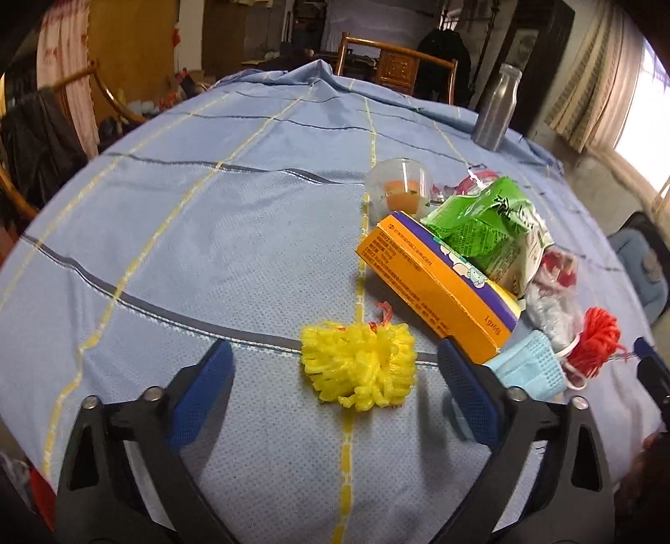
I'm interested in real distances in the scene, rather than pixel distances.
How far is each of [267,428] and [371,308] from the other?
0.088 metres

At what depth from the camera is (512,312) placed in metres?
0.125

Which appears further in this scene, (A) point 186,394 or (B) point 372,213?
(B) point 372,213

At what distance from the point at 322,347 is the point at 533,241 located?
0.162m

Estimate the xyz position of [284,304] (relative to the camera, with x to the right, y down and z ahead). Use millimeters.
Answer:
(-29, 21, 143)

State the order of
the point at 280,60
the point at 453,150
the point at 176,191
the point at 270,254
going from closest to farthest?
the point at 270,254
the point at 176,191
the point at 453,150
the point at 280,60

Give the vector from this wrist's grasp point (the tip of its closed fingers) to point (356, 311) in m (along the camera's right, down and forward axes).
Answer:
(0.013, -0.010, 0.017)

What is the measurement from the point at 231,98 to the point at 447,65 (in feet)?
3.402

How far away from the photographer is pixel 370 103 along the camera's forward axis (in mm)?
494

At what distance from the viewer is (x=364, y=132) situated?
0.338 metres

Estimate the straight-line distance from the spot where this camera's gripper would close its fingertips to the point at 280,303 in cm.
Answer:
3.6

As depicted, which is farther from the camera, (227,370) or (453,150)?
(453,150)

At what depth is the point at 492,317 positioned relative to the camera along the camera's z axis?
123 mm

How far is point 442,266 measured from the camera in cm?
13.4

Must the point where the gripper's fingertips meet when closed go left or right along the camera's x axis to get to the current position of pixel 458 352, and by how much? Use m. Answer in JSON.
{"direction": "right", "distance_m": 0.051}

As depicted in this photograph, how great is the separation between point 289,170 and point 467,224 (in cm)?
16.9

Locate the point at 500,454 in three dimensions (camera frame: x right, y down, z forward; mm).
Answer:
(40, 46, 41)

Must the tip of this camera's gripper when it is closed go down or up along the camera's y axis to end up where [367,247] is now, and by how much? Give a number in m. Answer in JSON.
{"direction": "up", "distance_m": 0.046}

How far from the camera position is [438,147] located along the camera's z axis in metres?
0.369

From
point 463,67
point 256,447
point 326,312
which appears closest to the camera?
point 256,447

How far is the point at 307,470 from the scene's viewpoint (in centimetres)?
8.5

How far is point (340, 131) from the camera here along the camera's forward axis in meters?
0.331

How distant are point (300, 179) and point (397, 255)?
135 mm

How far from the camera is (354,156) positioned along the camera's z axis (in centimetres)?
27.8

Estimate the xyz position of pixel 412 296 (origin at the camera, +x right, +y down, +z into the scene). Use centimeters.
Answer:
(4.2, 1.5, 13.6)

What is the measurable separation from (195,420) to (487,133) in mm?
623

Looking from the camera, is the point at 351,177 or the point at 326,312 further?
the point at 351,177
